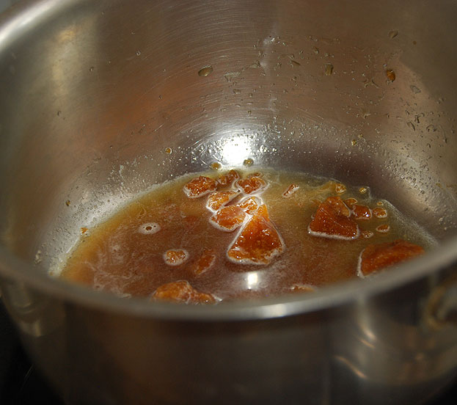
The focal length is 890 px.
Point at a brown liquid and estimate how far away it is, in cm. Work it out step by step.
Location: (194, 234)
Edges: (67, 260), (422, 231)
Span in pixels = √((422 − 67)² + (260 − 231)²) = 356 px
Physical span ≈ 14.0 cm
Depth = focal length × physical span / span in pixels = 890 × 14.0 / 356 = 35.0 cm
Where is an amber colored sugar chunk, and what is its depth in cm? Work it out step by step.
Location: (386, 255)
Edges: (359, 264), (421, 246)
Span in pixels = √((421 − 359)² + (264 − 246)²) = 65 px
Physical span ≈ 2.4 cm
Depth = focal length × physical span / span in pixels = 890 × 2.4 / 65 = 32.9 cm
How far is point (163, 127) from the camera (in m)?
0.386
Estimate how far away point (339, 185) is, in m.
0.379
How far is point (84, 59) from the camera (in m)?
0.352
